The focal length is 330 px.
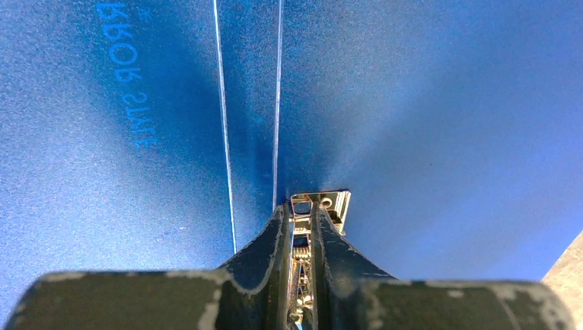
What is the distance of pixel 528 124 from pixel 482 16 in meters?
0.063

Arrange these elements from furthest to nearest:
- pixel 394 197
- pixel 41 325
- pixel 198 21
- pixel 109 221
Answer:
pixel 394 197, pixel 109 221, pixel 198 21, pixel 41 325

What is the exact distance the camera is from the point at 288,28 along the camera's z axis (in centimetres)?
9.5

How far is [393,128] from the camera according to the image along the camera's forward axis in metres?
0.127

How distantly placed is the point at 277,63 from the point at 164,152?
0.157 ft

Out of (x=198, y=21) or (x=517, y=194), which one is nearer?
(x=198, y=21)

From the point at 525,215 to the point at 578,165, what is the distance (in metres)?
0.038

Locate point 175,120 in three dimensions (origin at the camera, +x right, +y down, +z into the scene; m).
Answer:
(-0.037, -0.014, 0.106)

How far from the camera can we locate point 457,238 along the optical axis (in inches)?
7.40

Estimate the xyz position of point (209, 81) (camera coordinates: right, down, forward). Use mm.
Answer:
(-24, -25, 100)

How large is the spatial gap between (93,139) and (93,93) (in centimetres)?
1.6

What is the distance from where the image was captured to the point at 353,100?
116 millimetres

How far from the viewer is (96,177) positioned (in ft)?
0.370

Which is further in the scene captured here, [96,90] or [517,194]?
[517,194]

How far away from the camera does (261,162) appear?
124 millimetres

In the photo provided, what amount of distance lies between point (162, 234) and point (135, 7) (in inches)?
3.39

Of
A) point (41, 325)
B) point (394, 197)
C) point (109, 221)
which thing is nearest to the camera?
point (41, 325)

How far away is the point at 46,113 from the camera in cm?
9.6

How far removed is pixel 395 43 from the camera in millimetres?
105

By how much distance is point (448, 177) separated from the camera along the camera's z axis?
15.1 centimetres

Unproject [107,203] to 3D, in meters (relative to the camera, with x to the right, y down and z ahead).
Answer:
(-0.066, 0.014, 0.120)

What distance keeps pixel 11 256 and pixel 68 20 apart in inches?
3.81

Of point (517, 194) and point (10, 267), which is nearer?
point (10, 267)
